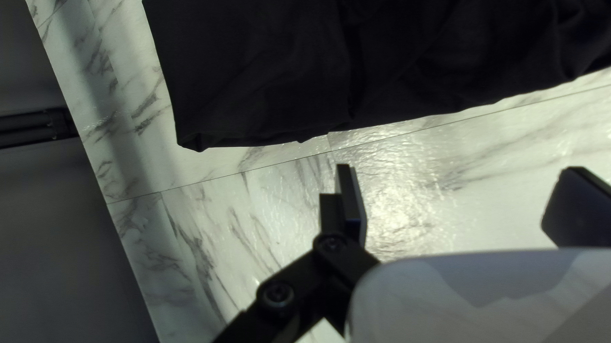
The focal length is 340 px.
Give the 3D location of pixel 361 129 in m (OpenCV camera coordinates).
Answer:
(0.053, -0.050, 0.336)

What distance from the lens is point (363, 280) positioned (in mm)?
77

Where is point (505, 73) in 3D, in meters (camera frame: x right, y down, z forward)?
(0.124, -0.067, 0.216)

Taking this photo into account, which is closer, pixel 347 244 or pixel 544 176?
pixel 347 244

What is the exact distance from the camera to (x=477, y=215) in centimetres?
30.5

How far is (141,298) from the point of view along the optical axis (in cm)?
66.0

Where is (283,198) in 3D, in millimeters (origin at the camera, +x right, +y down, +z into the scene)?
(-29, 23, 409)

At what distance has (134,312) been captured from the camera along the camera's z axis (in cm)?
64.2

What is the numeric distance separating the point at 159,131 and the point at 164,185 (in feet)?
0.272

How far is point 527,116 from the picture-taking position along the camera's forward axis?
0.870 ft

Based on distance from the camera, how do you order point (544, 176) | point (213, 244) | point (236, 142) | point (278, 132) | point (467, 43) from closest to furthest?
point (467, 43) → point (544, 176) → point (278, 132) → point (236, 142) → point (213, 244)

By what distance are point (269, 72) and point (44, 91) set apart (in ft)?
1.598

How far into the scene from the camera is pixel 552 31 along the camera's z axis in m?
0.198

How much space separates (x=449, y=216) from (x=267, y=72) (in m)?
0.213

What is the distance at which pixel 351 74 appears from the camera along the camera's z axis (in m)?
0.293

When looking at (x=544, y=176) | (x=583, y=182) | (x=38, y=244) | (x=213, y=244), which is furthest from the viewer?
(x=38, y=244)

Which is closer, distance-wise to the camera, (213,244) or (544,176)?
(544,176)

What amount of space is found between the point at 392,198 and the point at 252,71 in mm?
181

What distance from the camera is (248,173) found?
425mm

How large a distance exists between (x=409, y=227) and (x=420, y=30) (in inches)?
7.10

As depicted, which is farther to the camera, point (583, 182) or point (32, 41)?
point (32, 41)

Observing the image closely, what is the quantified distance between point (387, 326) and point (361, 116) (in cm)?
27.0

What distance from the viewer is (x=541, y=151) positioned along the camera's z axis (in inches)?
10.52
